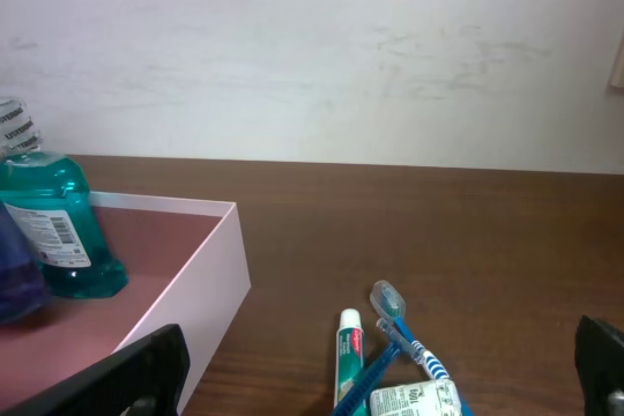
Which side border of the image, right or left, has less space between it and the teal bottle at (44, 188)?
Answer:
left
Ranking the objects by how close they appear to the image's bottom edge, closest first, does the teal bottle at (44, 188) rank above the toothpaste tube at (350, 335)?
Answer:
no
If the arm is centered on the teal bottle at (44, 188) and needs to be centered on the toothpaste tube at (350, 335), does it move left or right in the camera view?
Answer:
right
